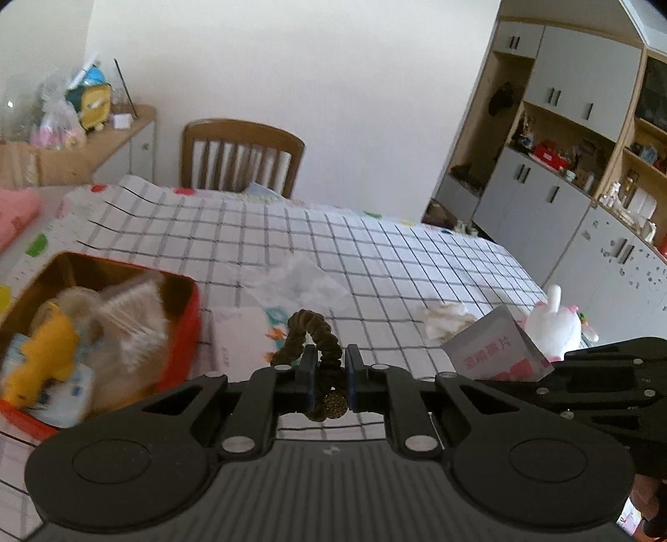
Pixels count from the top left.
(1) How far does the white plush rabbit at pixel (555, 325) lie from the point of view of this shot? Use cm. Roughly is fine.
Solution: ~38 cm
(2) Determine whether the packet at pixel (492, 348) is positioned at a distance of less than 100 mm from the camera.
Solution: No
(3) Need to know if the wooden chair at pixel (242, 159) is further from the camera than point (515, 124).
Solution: No
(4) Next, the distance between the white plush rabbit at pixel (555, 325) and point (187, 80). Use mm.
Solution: ~1251 mm
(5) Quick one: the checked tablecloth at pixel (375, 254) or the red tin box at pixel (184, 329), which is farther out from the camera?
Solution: The checked tablecloth
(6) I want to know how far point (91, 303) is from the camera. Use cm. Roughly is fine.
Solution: ~23 cm
